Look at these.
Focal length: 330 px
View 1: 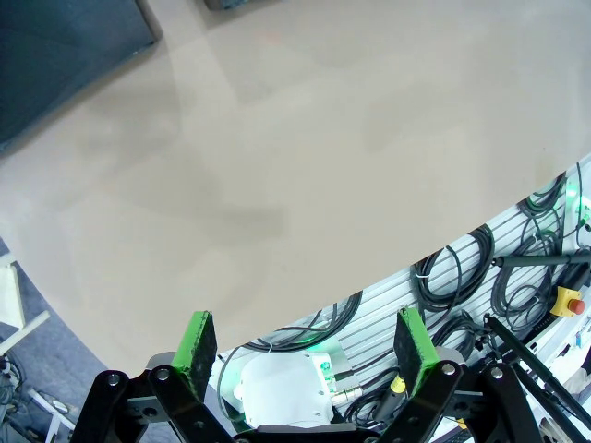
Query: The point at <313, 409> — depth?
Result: Looks like 44.3 centimetres.
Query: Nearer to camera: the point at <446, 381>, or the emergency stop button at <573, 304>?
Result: Pretty sure it's the point at <446, 381>.
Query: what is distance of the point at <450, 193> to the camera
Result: The point at <450, 193> sits about 32.4 centimetres away.
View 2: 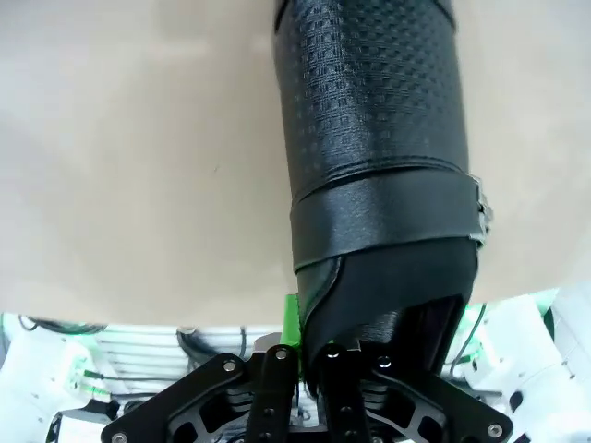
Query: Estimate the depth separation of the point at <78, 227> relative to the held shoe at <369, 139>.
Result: by 9.9 centimetres
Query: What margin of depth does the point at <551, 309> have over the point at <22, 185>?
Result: The gap is 33.5 centimetres.
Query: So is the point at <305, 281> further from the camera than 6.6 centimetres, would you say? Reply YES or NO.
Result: YES
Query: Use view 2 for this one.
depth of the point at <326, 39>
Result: It's about 9.8 centimetres away.
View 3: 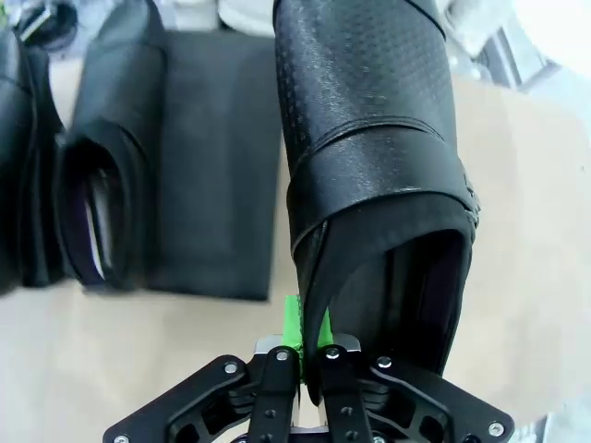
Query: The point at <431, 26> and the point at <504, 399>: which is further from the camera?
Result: I think the point at <504, 399>.
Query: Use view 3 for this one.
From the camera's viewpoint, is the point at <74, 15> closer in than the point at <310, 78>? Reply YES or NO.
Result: NO
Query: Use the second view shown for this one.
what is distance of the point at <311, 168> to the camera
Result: Its depth is about 10.3 centimetres.
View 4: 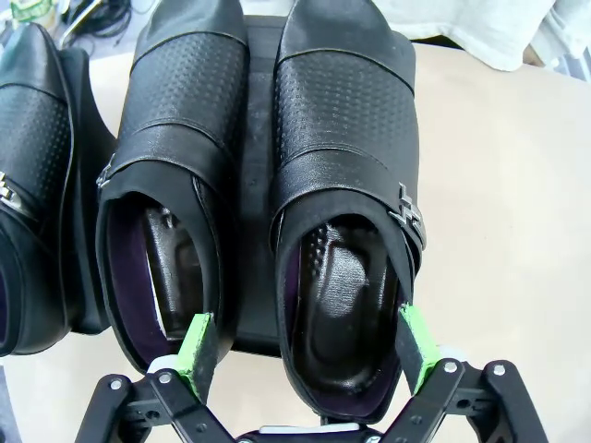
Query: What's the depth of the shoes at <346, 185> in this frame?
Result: 12.9 centimetres from the camera.
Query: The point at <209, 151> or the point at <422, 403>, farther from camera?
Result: The more distant is the point at <209, 151>.
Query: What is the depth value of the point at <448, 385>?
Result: 8.5 centimetres.
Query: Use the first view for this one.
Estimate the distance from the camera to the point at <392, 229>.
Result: Close to 32.6 centimetres.
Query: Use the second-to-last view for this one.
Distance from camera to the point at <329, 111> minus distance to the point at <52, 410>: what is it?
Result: Estimated -18.9 centimetres.
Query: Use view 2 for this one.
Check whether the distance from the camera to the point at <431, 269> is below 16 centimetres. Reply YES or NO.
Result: YES
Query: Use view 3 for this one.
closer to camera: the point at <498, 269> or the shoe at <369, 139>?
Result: I'd say the shoe at <369, 139>.
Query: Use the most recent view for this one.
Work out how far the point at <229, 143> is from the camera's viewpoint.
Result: Approximately 17.2 centimetres.
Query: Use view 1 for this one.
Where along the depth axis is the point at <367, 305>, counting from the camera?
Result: Depth: 55.0 centimetres.
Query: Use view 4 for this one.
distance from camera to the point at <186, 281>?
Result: Roughly 18.2 centimetres.
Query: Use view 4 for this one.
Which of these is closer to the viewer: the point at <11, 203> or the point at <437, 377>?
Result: the point at <437, 377>
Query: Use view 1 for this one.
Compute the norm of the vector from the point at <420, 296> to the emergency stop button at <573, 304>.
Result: Close to 49.7 centimetres.
